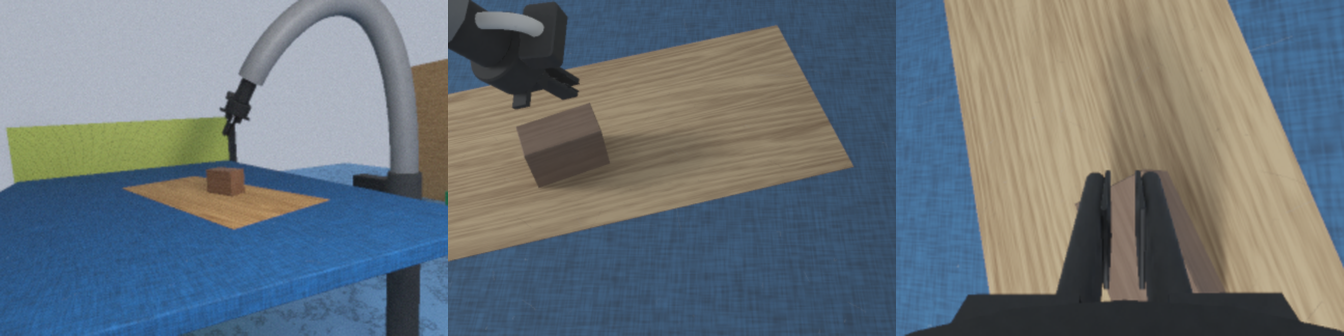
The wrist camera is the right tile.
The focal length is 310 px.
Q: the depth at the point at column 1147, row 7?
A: 26.1 cm
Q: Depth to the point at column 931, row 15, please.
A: 36.1 cm
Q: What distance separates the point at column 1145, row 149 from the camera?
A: 25.9 cm
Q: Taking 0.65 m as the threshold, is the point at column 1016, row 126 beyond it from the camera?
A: No
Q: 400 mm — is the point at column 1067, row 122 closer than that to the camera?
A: Yes
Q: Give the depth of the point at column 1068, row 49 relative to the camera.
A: 28.9 cm
